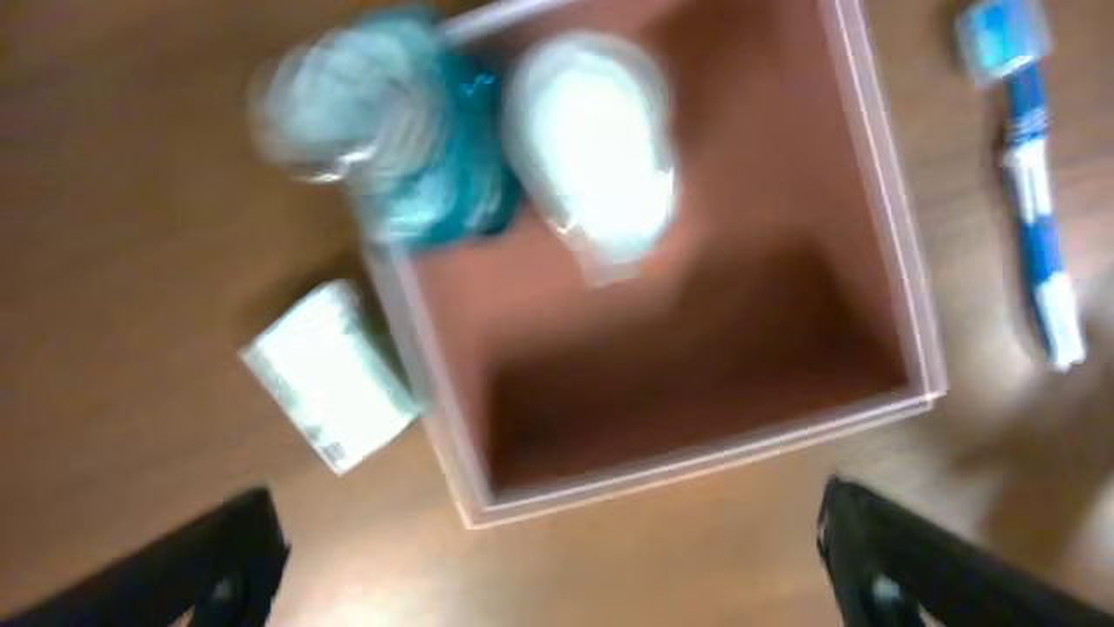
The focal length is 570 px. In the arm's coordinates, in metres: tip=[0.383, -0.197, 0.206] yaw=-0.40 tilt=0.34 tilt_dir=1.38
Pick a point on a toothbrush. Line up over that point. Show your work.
Toothbrush: pixel (1003, 33)
Where the gripper would land: (587, 326)
Error right in the picture ≈ 0.195 m
Error up in the picture ≈ 0.145 m
Picture right, in the arm's axes = (cos(yaw), sin(yaw)) = (cos(-0.40), sin(-0.40)) = (0.921, -0.389)
Picture up, in the arm's axes = (-sin(yaw), cos(yaw)) = (0.389, 0.921)
Move = error right × picture right + error up × picture up = 0.195 × (0.921, -0.389) + 0.145 × (0.389, 0.921) = (0.236, 0.058) m
New position = tip + move = (0.383, -0.197) + (0.236, 0.058) = (0.619, -0.139) m
Length of the move = √(0.236² + 0.058²) = 0.243 m
Lined up before moving (within 0.02 m)? 0.243 ≥ 0.02, so no
